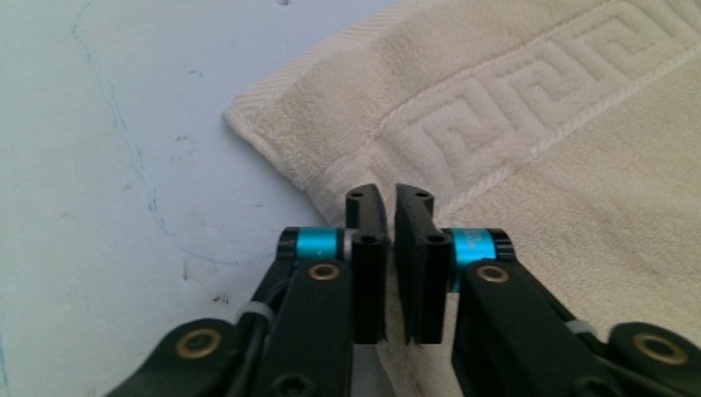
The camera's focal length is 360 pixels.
Input: How long would a straight line from pixel (x=486, y=315) to pixel (x=85, y=260) be?
A: 256 millimeters B: 124 millimeters
Output: B
Input: How long would a straight line from pixel (x=181, y=257) to pixel (x=500, y=81) be?
A: 1232 millimeters B: 140 millimeters C: 289 millimeters D: 597 millimeters
Output: B
Input: How long would a straight line from pixel (x=111, y=225) to pixel (x=521, y=214) be?
A: 67 millimeters B: 295 millimeters C: 141 millimeters
Output: C
Input: In this photo, does pixel (x=111, y=225) lie less than 200 millimeters from the point the shot was taken from?
A: No B: Yes
Output: B
